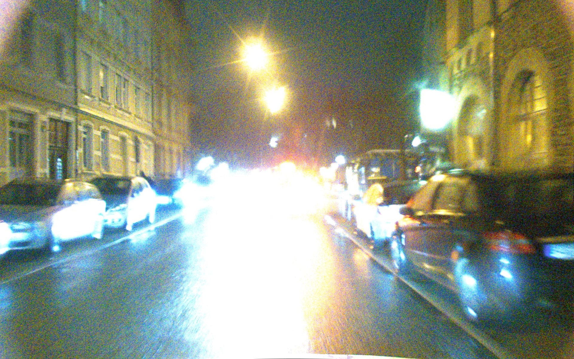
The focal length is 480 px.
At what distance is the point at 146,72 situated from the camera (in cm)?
3346

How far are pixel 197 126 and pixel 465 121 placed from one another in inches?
1599

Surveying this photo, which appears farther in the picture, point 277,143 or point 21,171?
point 277,143

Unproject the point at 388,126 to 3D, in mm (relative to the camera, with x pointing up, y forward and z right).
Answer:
(3094, 31385, 6291)

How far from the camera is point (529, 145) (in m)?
12.4

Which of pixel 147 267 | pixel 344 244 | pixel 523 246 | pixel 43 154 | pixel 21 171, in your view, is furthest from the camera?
pixel 43 154

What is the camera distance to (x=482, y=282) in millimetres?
4802

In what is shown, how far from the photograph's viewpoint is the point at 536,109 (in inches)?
463

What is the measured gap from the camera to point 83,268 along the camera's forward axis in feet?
27.0

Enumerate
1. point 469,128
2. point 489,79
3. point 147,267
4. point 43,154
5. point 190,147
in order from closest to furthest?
point 147,267
point 489,79
point 469,128
point 43,154
point 190,147

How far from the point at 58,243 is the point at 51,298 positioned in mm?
3879

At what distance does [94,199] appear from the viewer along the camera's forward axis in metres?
12.3

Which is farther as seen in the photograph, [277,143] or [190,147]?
[277,143]

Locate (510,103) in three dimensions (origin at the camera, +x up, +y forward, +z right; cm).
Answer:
(180, 1248, 567)

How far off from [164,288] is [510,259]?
450 centimetres

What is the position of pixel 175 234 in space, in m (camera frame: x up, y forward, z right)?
(-1.52, 13.30, -3.20)

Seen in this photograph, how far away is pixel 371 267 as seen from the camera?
334 inches

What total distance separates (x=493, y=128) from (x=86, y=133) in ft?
61.4

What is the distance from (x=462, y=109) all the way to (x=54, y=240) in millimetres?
12348

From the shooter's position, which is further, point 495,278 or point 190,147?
point 190,147

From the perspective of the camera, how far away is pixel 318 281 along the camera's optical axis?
737cm

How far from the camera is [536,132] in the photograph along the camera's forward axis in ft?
41.2

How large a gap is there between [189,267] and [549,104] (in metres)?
8.25
